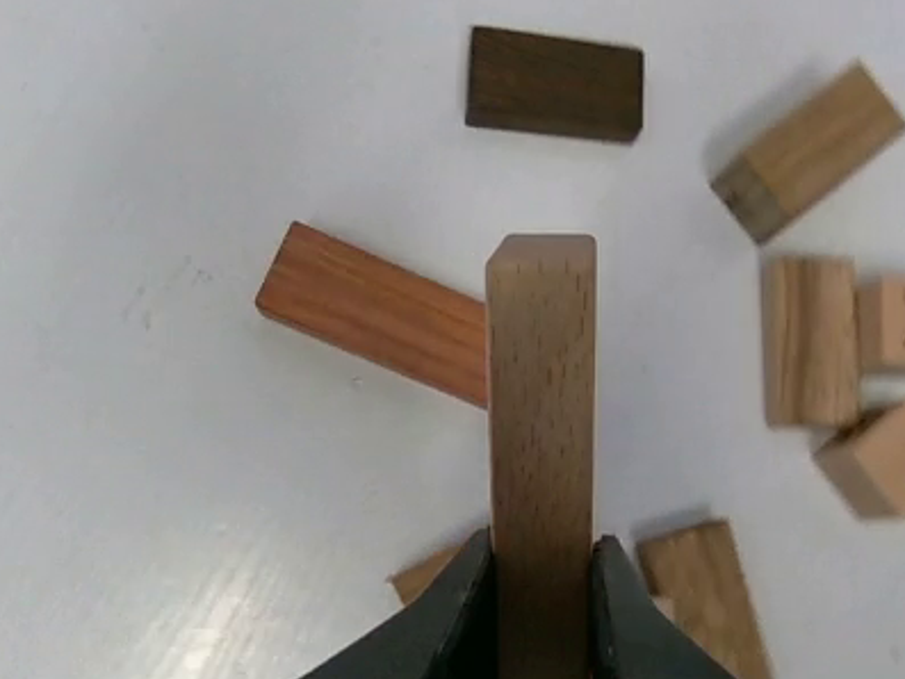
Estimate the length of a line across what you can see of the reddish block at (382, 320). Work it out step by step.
Real span ≈ 3.0 cm
Edge pixels: (367, 358), (404, 270)
Span in the image = sqrt((404 - 367)^2 + (358 - 270)^2) = 95 px
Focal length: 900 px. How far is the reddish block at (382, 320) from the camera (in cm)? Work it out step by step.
Depth = focal length * real span / span in the image = 900 * 3.0 / 95 = 28.4 cm
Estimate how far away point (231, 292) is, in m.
0.285
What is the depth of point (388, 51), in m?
0.304
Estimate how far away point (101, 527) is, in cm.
26.9
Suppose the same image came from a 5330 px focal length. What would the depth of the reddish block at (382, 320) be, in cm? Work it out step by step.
Depth = focal length * real span / span in the image = 5330 * 3.0 / 95 = 168.3 cm
